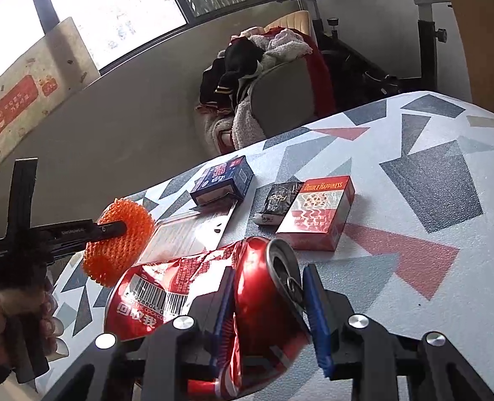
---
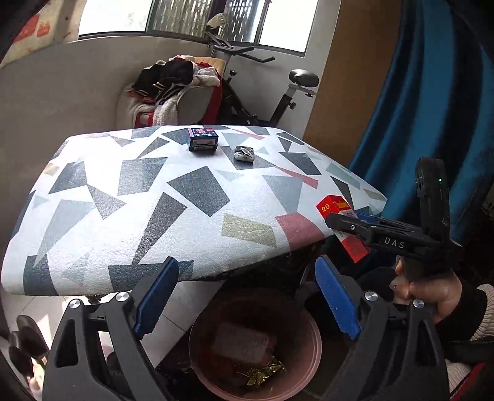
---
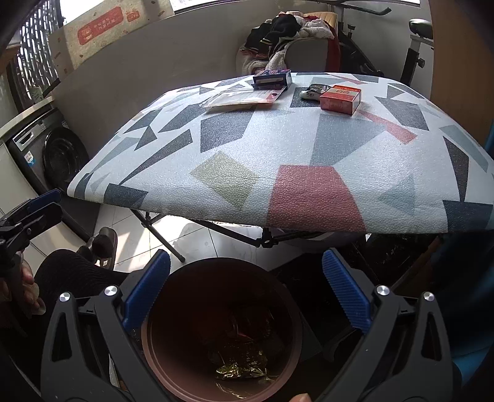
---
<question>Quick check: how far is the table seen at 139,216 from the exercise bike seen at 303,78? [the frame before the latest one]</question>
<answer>roughly 119.3 centimetres</answer>
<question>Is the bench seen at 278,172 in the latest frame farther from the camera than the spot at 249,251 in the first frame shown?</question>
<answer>yes</answer>
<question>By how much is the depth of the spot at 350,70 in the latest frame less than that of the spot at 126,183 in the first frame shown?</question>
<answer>37.9 centimetres</answer>
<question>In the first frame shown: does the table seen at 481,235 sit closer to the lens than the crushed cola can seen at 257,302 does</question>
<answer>no</answer>
